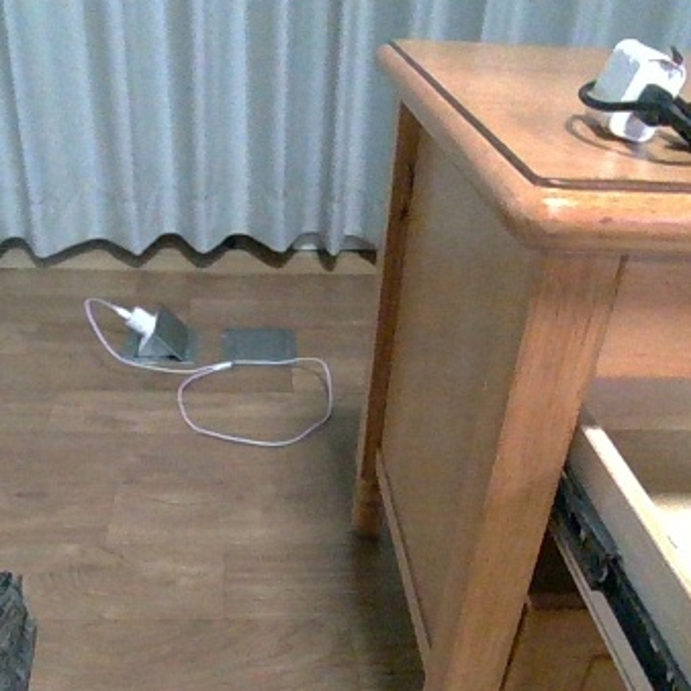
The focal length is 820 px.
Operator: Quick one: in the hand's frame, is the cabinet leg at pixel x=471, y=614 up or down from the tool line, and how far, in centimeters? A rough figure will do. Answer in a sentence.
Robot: For the arm to point straight at the cabinet leg at pixel x=471, y=614, its up/down shift in the tool frame is 26cm down.
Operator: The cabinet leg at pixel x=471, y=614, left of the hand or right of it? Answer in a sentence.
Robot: In this image, the cabinet leg at pixel x=471, y=614 sits on the gripper's right.
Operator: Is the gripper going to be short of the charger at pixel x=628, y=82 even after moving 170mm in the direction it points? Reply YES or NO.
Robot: YES
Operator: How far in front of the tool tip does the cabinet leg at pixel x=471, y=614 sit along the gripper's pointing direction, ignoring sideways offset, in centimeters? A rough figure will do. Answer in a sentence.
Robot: Along the tool axis, the cabinet leg at pixel x=471, y=614 sits beyond the tool tip by 29cm.
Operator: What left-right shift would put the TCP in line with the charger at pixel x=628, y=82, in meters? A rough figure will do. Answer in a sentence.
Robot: To line the gripper up with the charger at pixel x=628, y=82, it needs to move 0.16m right.
